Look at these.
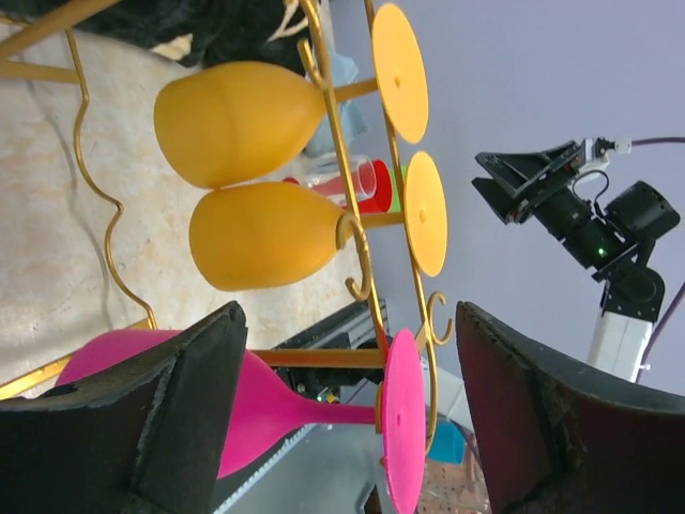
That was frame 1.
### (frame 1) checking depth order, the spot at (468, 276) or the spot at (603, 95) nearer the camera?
The spot at (603, 95).

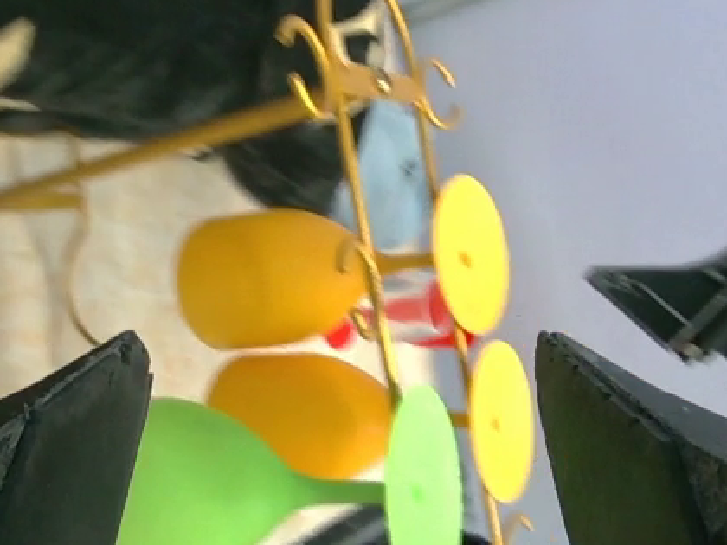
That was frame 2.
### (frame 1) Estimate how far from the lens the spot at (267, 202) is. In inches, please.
Approximately 11.1 inches.

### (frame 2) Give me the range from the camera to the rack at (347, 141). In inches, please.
Approximately 9.6 inches.

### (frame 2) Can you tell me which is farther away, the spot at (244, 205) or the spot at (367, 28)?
The spot at (244, 205).

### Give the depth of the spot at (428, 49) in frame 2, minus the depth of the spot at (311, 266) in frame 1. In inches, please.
31.5 inches.

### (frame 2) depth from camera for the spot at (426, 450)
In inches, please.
Approximately 9.7 inches.

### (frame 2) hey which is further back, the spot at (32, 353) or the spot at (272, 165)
The spot at (272, 165).

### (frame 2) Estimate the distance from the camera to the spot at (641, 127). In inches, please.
Approximately 36.5 inches.

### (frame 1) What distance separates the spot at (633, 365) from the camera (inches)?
Approximately 20.1 inches.

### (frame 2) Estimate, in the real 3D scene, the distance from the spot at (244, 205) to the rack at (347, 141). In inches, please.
Approximately 18.6 inches.

